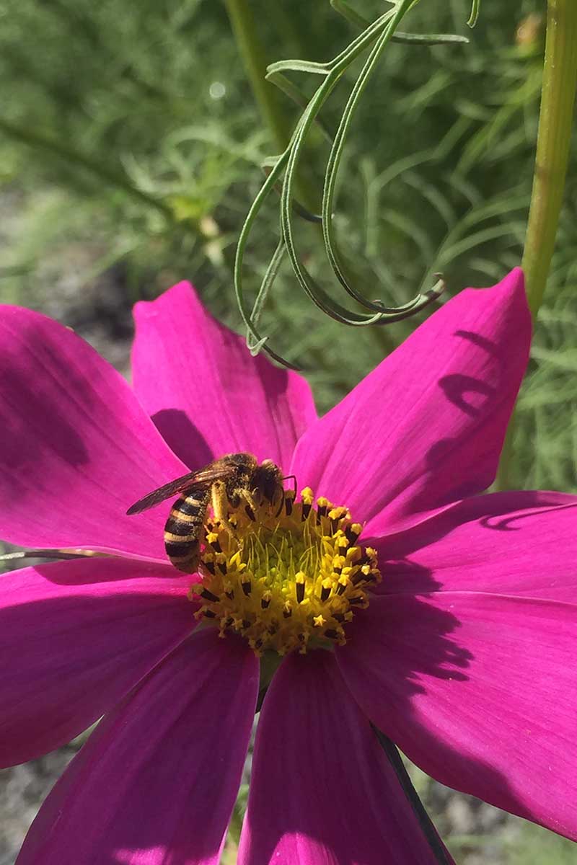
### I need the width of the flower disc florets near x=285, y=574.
1.5 centimetres

